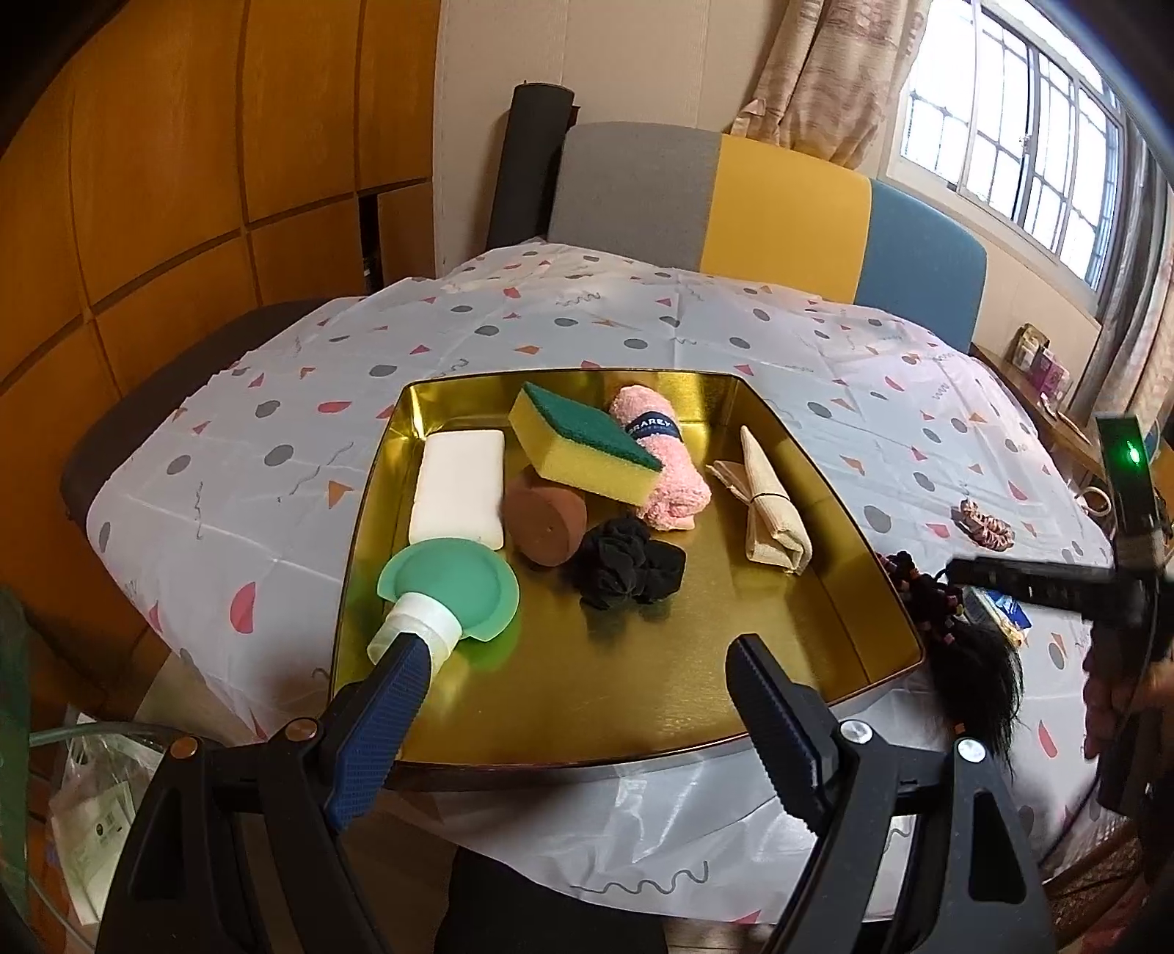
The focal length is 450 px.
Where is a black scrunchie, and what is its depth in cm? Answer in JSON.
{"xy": [628, 561], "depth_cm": 22.9}
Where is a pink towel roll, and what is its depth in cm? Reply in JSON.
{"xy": [678, 492], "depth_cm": 27.0}
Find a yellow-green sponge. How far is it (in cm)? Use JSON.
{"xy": [582, 444], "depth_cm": 23.3}
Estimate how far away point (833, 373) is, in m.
0.545
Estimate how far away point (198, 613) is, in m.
0.217
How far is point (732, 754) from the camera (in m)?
0.190
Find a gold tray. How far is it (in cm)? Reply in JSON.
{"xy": [807, 624], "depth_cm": 24.4}
